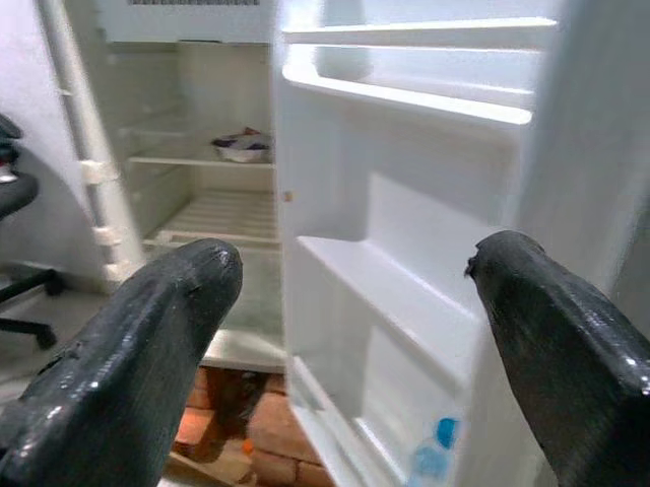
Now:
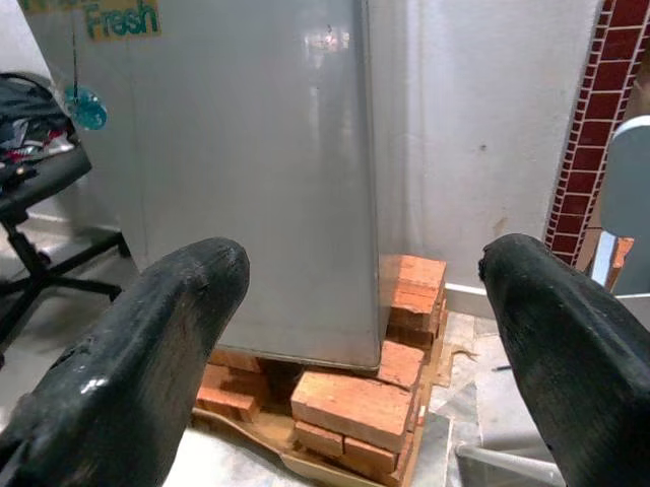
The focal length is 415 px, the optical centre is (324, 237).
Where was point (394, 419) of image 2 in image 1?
hidden
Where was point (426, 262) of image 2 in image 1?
hidden
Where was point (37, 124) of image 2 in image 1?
out of view
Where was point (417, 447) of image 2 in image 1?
hidden
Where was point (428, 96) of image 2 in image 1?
hidden
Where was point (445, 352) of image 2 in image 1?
hidden
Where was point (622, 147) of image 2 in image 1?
hidden
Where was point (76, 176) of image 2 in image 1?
[17, 209]
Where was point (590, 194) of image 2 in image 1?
hidden
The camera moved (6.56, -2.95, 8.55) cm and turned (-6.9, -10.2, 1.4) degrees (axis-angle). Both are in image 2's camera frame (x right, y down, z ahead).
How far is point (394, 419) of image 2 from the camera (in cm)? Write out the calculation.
Match in image 1: hidden, so can't triangulate
Depth ≈ 68.6 cm
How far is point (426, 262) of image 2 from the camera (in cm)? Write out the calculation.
Match in image 1: hidden, so can't triangulate
Depth ≈ 100.8 cm
